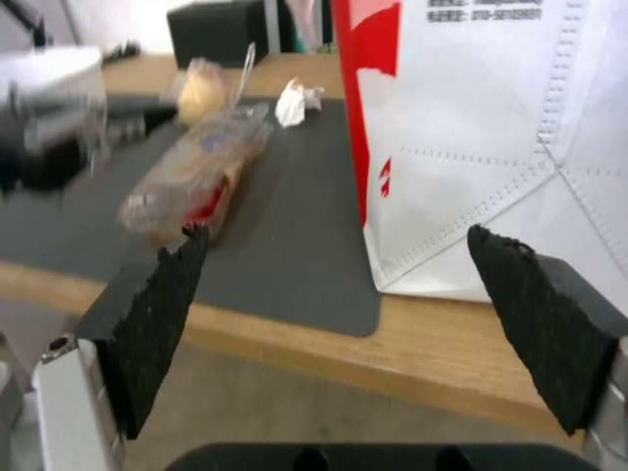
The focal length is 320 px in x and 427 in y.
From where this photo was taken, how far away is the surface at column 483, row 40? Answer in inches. Approx. 7.2 in
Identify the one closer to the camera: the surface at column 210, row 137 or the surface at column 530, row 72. The surface at column 530, row 72
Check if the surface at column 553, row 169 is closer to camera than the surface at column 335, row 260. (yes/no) Yes
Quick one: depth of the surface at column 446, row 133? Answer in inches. Approx. 8.2 in
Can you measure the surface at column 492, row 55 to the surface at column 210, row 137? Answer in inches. Approx. 12.7 in
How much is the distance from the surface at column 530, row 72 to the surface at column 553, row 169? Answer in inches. Approx. 1.9 in
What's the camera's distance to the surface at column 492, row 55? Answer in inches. Approx. 7.3 in
